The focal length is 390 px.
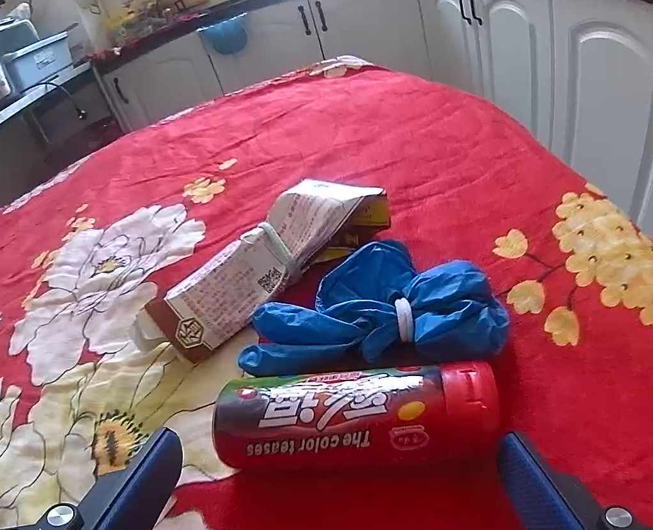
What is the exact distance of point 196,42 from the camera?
125.5 centimetres

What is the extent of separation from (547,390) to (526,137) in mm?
187

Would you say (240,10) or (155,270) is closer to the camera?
(155,270)

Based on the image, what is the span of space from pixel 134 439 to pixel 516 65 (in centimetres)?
109.1

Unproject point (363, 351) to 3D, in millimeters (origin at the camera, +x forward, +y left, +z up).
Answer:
(136, -13, -31)

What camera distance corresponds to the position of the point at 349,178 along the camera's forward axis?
250 mm

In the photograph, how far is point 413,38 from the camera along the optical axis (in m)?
1.35

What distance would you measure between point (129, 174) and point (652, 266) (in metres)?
0.46

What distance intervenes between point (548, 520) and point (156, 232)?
0.28 meters

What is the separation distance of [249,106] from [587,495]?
485mm

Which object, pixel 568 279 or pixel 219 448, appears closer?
pixel 219 448

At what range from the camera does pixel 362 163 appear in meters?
0.26

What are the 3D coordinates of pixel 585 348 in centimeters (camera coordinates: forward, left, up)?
(12.4, -10.0, -2.9)

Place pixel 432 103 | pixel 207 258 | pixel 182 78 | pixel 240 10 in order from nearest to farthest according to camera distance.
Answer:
pixel 207 258
pixel 432 103
pixel 240 10
pixel 182 78

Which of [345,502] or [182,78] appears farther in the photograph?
[182,78]

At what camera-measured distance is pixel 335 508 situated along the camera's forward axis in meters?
0.11

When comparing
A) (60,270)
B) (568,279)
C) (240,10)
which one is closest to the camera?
(568,279)

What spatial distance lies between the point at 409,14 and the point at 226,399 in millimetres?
1599

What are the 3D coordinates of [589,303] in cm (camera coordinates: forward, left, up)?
(13.6, -10.9, -1.2)

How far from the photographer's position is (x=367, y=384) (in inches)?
4.49

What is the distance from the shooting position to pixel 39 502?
123mm

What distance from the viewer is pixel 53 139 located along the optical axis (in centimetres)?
131.0

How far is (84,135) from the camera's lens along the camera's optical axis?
126.6 cm
